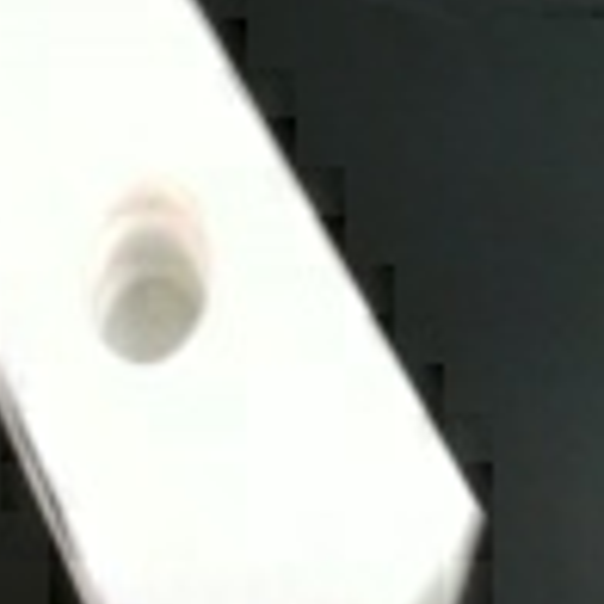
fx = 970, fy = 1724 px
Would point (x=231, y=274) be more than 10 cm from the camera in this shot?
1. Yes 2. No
1.

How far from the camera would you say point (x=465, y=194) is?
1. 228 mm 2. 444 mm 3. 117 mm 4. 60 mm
1.

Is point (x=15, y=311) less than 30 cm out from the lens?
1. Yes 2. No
1.

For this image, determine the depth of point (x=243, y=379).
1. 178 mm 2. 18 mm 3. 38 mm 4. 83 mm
1.

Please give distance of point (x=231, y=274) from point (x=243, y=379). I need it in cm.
1.3 cm

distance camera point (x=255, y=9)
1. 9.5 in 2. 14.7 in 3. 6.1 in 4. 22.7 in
1.

